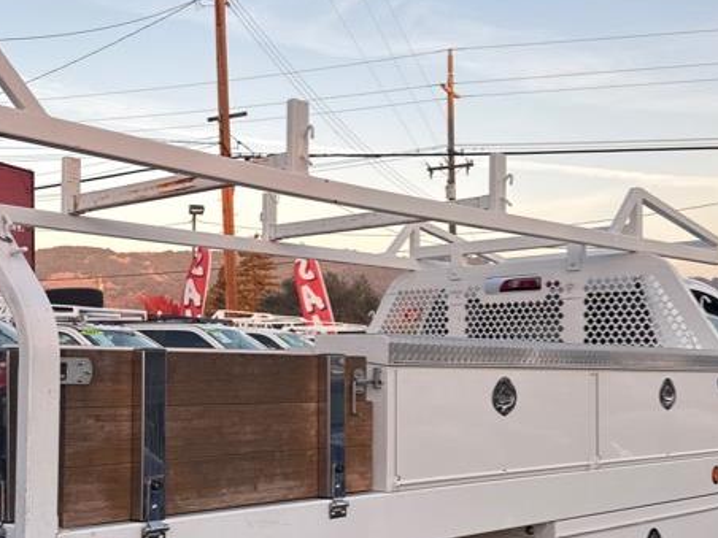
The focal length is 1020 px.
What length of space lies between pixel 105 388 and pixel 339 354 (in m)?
0.81

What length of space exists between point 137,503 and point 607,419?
229cm

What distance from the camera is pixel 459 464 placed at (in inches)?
135

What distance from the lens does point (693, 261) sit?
5674mm

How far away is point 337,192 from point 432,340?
58 centimetres

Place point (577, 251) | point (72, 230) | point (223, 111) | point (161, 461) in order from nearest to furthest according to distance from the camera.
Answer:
point (161, 461)
point (72, 230)
point (577, 251)
point (223, 111)

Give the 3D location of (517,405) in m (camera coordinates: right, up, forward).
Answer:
(0.56, -0.49, 3.66)

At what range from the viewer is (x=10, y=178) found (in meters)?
23.3

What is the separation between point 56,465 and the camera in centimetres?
232

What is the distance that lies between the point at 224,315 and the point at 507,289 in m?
13.6

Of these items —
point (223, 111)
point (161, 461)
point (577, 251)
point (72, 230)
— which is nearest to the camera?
point (161, 461)

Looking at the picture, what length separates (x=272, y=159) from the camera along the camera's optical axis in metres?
3.76

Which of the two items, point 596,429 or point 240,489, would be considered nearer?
point 240,489

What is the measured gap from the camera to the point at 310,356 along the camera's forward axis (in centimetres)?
299

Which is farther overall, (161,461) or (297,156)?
(297,156)

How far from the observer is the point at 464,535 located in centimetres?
349

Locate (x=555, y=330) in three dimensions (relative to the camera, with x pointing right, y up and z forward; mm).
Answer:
(1069, -343, 5624)

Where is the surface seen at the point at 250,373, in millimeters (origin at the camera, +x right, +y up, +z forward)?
(-299, -288, 2785)

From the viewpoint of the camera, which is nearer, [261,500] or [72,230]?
[261,500]

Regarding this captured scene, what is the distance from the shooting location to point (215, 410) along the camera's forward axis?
269cm

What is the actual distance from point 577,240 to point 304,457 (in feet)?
6.96

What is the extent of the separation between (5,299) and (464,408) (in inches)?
65.0

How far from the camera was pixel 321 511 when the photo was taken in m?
2.94
